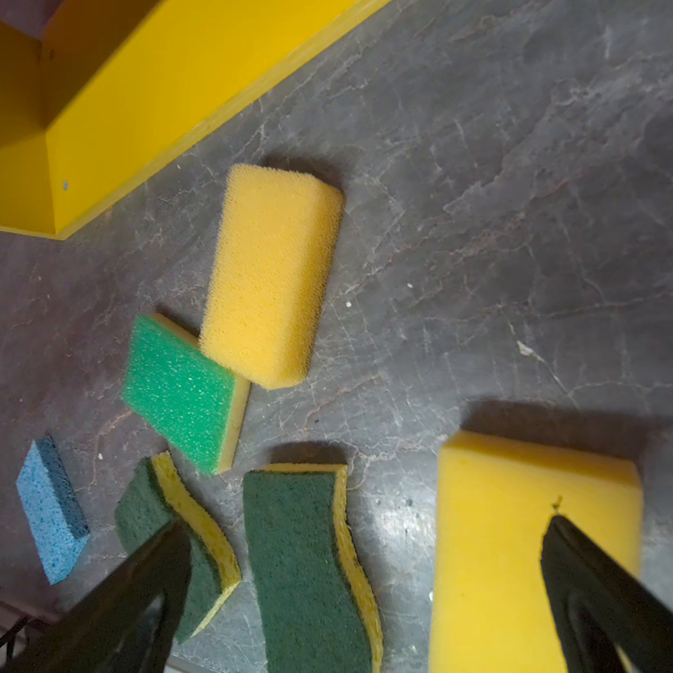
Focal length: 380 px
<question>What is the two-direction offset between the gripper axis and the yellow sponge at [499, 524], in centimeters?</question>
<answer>You'd move 5.3 cm to the right and 4.0 cm down.</answer>
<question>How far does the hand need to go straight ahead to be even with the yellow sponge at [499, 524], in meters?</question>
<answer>Roughly 0.037 m ahead of the tips.</answer>
